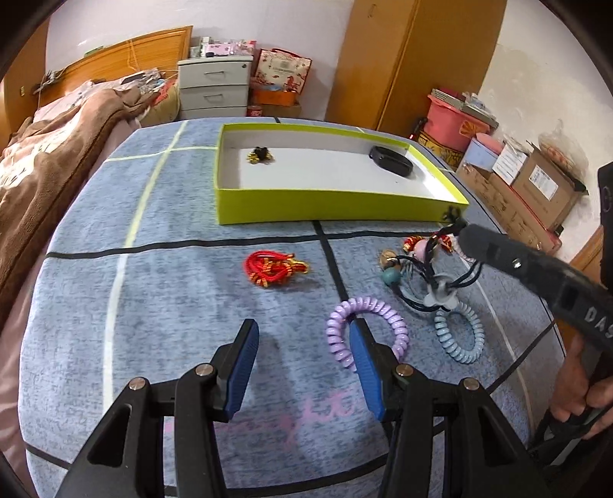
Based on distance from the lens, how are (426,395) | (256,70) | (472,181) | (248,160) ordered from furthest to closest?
(256,70) > (472,181) > (248,160) > (426,395)

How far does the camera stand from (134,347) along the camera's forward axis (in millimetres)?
106

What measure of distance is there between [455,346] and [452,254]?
0.11m

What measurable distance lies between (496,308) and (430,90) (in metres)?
1.14

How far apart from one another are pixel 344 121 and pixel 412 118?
19.50 inches

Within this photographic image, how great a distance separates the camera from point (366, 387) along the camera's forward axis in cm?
8.2

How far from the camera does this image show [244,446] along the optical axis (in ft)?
0.28

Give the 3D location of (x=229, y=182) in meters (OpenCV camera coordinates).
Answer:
(-0.071, -0.078, 0.209)

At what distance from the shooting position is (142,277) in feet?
0.44

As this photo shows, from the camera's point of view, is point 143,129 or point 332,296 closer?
point 332,296

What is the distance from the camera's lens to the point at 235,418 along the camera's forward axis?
97mm

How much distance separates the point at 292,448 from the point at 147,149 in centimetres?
35.1

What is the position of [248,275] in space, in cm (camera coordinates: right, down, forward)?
(-3.6, 0.8, 15.2)

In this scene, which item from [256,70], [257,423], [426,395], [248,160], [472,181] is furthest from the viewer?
[256,70]

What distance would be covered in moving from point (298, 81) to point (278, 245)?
1.58 meters

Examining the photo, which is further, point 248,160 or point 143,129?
point 143,129

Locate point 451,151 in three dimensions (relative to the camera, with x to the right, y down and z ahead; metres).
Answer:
(0.717, -0.540, 0.873)

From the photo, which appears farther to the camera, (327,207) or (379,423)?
(327,207)

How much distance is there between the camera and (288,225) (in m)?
0.19

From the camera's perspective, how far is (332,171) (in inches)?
10.07

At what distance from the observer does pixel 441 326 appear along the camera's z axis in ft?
0.48

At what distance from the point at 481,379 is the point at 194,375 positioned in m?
0.19

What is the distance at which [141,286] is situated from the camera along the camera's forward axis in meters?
0.13
